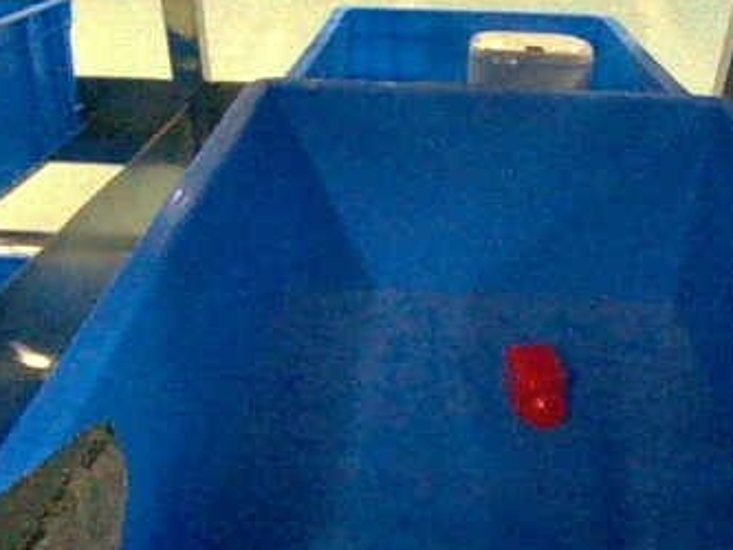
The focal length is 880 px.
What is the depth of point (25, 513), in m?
0.08
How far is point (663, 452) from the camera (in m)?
0.55
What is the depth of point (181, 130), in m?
1.03
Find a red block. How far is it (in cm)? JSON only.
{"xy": [533, 386], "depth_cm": 55.7}
